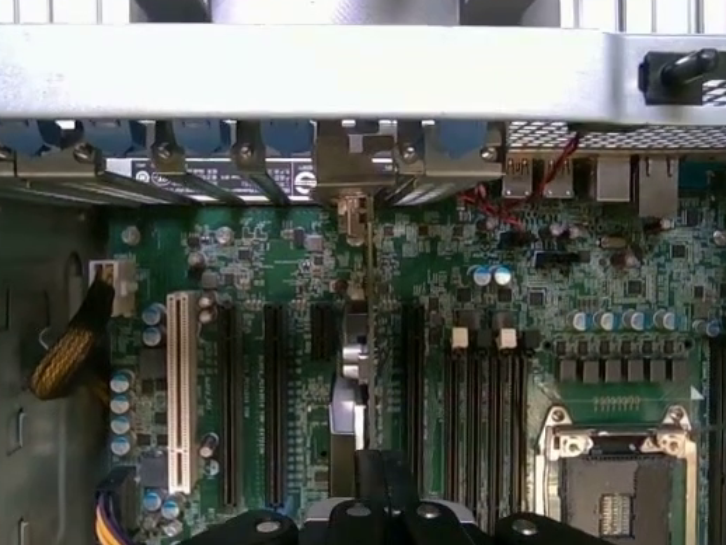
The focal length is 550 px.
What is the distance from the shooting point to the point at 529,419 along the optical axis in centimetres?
25.6

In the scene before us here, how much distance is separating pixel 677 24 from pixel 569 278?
14.4cm

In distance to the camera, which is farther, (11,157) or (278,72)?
(11,157)

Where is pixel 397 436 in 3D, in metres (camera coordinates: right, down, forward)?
(0.015, 0.074, 0.253)

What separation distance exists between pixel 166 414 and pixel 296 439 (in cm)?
5.9

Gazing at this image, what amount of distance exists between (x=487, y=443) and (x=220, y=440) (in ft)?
0.39

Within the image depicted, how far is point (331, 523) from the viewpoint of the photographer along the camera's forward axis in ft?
0.34

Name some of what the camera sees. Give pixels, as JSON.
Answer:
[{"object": "gpu", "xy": [367, 334]}]

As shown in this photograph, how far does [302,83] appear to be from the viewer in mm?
94

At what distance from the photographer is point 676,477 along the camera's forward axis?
0.26 metres

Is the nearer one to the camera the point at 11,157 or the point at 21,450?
the point at 11,157

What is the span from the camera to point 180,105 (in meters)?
0.09

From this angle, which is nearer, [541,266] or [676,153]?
[676,153]

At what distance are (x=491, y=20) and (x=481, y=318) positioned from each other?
139 millimetres

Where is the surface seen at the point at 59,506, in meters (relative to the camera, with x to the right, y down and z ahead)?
(-0.119, 0.092, 0.213)

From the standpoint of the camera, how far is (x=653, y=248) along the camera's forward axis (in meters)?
0.26

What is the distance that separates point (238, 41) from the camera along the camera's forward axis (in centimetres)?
9.3

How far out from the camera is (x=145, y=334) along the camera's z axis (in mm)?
239
